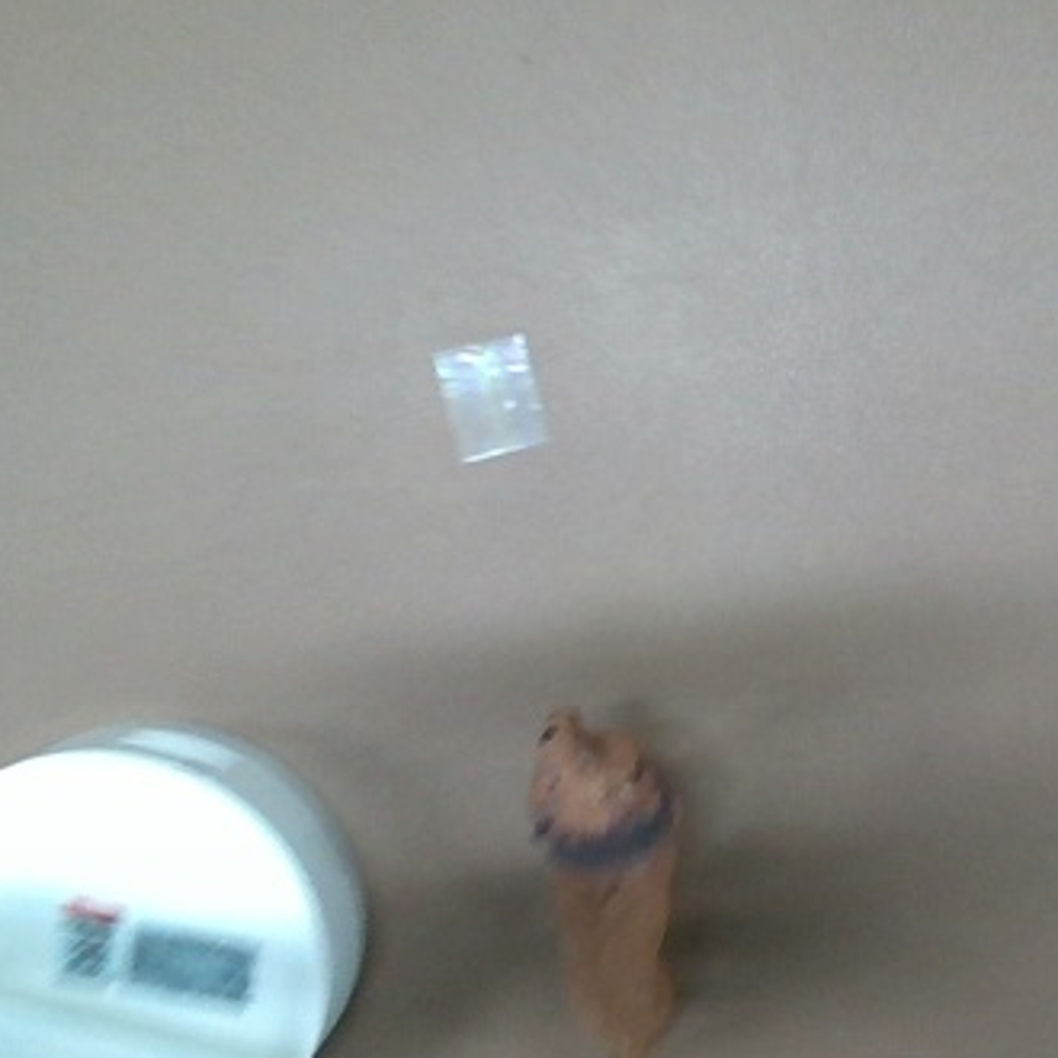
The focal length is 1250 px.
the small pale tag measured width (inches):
1.0
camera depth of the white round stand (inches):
13.0
